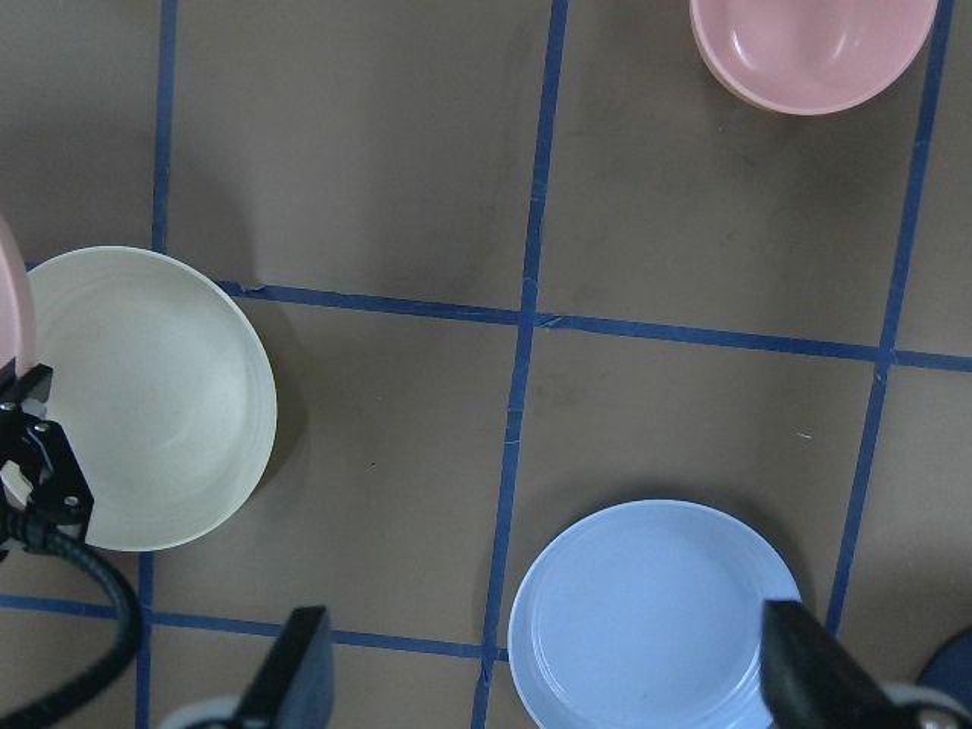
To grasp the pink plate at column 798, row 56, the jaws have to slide right.
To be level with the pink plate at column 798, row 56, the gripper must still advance 29.8 centimetres.
